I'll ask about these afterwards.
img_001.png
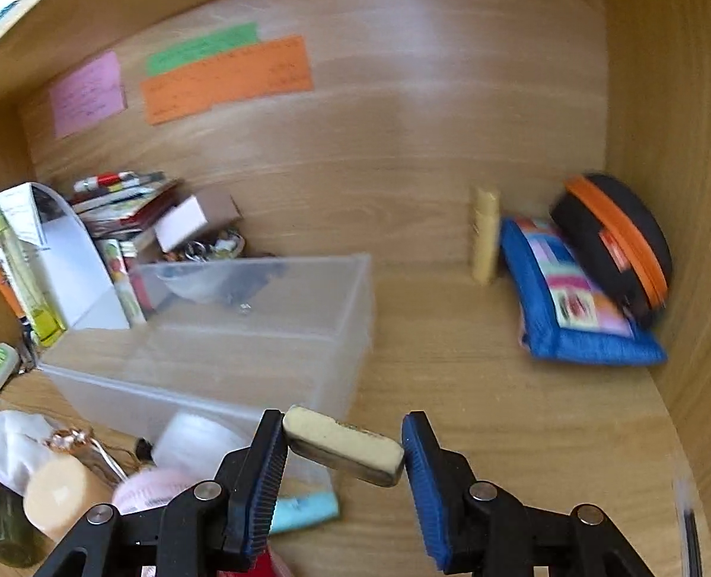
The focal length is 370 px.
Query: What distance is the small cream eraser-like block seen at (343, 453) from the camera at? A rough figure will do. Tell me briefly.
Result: The depth is 0.10 meters.
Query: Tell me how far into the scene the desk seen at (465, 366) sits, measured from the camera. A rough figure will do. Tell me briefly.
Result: Around 0.28 meters.
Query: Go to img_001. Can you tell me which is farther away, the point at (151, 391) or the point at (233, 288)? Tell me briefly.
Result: The point at (233, 288) sits farther back.
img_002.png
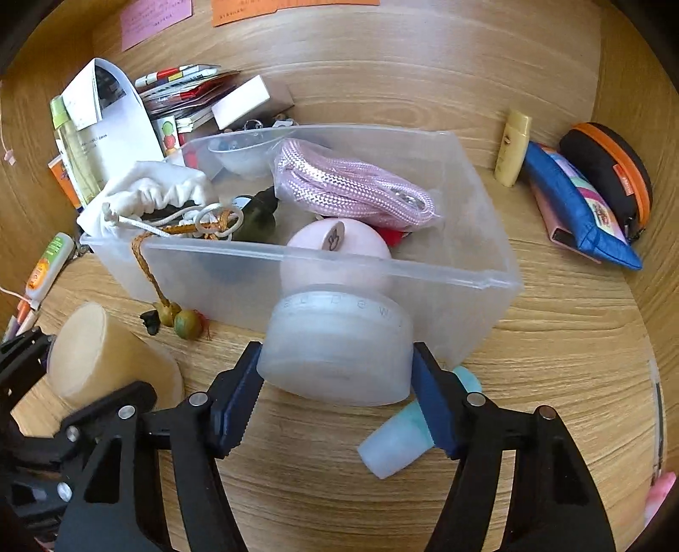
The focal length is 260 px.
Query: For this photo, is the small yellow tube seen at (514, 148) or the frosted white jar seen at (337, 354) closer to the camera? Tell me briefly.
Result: Should be the frosted white jar.
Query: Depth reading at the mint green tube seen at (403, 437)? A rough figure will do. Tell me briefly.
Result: Its depth is about 0.10 meters.
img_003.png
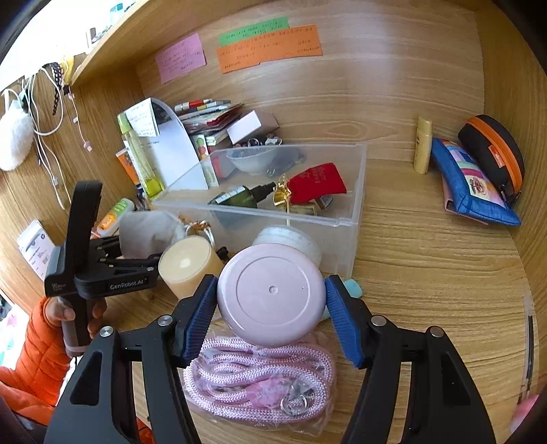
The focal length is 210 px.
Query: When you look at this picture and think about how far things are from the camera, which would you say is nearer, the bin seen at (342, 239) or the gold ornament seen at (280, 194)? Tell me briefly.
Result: The nearer one is the bin.
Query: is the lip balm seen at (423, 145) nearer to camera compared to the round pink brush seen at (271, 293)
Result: No.
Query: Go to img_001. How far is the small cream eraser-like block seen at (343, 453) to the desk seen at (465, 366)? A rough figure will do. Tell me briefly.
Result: Looks like 0.21 meters.
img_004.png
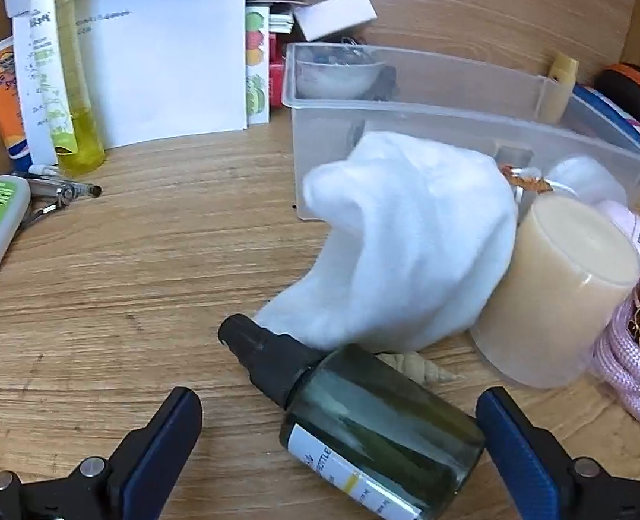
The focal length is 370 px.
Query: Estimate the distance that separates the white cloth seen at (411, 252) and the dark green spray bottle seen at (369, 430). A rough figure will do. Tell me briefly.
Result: My estimate is 0.05 meters.
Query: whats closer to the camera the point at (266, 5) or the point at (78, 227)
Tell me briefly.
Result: It looks like the point at (78, 227) is nearer.
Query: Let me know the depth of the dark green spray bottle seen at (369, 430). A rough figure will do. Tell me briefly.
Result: Depth: 0.09 meters.
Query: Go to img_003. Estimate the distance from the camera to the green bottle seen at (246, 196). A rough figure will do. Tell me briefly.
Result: That's 0.27 meters.
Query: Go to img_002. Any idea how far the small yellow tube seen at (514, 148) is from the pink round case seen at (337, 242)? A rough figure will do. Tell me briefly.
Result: My estimate is 0.27 meters.
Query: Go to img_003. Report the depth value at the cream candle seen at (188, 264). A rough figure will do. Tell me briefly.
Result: The depth is 0.16 meters.
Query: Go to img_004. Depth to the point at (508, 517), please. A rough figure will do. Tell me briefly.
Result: Depth: 0.09 meters.
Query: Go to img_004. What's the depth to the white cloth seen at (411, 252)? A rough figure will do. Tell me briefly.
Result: The white cloth seen at (411, 252) sits about 0.09 meters away.
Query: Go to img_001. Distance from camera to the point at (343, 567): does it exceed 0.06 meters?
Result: Yes.
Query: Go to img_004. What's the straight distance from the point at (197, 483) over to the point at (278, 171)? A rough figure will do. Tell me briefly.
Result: About 0.20 meters, straight-line.
